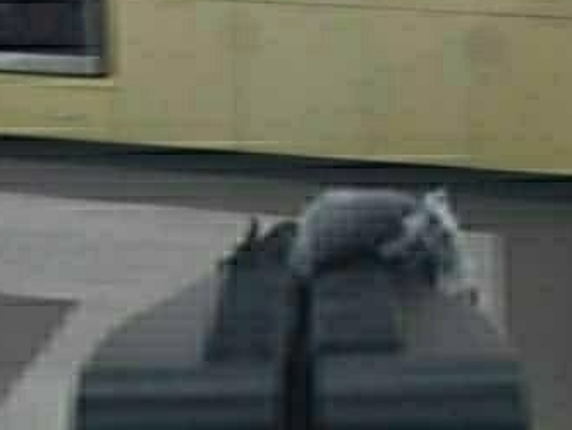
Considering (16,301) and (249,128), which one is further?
(249,128)

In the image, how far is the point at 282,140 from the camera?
11.643 ft

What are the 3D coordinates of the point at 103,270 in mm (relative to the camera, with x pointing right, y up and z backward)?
(-476, -146, -2929)

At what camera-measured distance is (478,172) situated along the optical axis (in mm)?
3595

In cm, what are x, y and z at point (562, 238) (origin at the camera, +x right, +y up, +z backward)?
(79.0, -6.8, -312.6)

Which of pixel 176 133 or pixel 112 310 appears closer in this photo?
pixel 112 310

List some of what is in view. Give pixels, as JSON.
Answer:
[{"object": "cloth", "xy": [383, 231]}]

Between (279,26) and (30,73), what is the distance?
2.758ft

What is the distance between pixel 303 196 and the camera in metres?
3.38

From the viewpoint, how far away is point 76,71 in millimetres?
3589

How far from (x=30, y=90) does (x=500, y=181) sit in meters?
1.55

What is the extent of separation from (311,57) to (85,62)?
29.00 inches

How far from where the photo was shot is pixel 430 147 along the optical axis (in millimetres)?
3479

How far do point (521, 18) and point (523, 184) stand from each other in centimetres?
54.7

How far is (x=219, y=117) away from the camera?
355.4cm

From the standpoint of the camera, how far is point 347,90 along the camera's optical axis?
345.9 centimetres

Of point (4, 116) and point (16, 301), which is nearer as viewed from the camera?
point (16, 301)

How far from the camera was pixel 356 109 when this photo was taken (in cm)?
347.4
